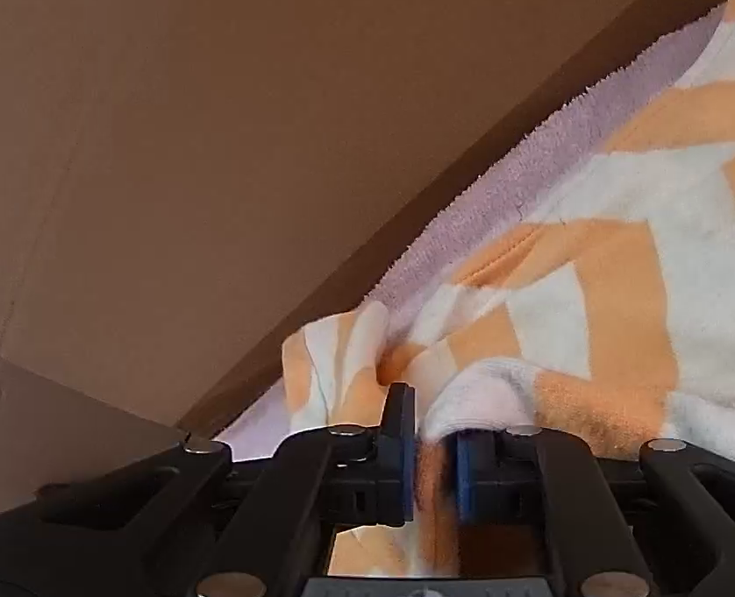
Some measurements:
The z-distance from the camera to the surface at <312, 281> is 341 mm.
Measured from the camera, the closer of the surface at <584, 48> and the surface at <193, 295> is the surface at <584, 48>.
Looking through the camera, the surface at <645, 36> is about 218 mm away.
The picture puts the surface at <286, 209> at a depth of 301 mm.
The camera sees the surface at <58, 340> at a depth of 387 mm.
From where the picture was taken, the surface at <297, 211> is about 302 mm away.
